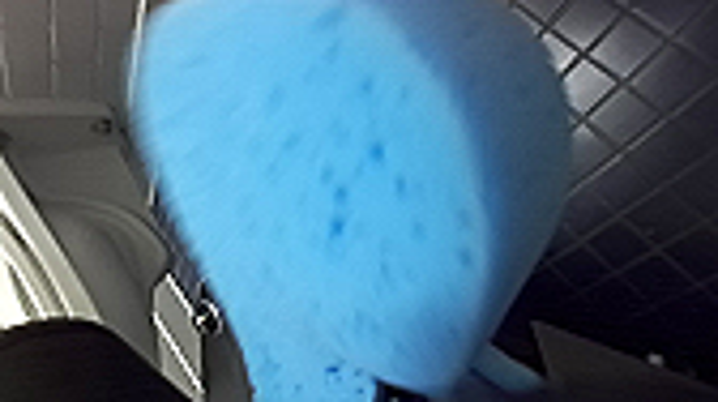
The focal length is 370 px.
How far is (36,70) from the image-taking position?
27.57 inches

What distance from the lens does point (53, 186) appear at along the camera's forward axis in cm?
80.5

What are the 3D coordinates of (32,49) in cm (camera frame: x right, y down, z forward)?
(-57.4, -28.1, 67.1)

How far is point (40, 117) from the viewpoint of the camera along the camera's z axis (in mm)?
742

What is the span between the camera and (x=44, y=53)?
2.261 ft

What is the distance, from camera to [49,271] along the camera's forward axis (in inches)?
22.19

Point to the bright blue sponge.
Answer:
(352, 194)

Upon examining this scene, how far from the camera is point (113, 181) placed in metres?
0.887

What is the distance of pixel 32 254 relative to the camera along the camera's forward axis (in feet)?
1.881

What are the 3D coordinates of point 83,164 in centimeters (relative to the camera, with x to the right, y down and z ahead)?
(-61.7, -9.2, 86.2)

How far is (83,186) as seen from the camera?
83.6 cm
